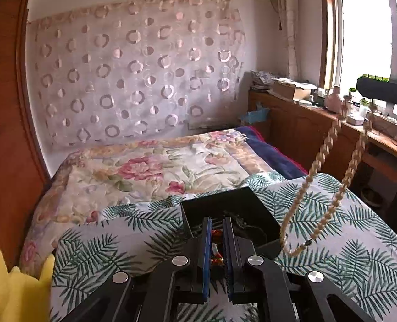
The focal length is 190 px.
1. I'd like the distance from the camera to the cluttered wooden ledge at column 311, row 108.
a. 0.71 m
b. 1.41 m
b
2. What's the depth to the palm-leaf cloth at column 358, row 244?
a. 0.35 m
b. 0.25 m
b
3. How far is point column 381, row 192 from where the picture was taken?
a. 0.64 m
b. 1.08 m
b
4. Looking at this photo, would you say the floral quilt at column 154, row 171 is nearer to the camera than the open black box at column 243, row 203?
a. No
b. Yes
a
5. Find the distance between point column 181, row 125 and the camera.
a. 6.56 m
b. 2.14 m
c. 1.22 m
d. 3.75 m
b
6. Camera distance of point column 140, row 27?
a. 3.26 m
b. 1.51 m
b
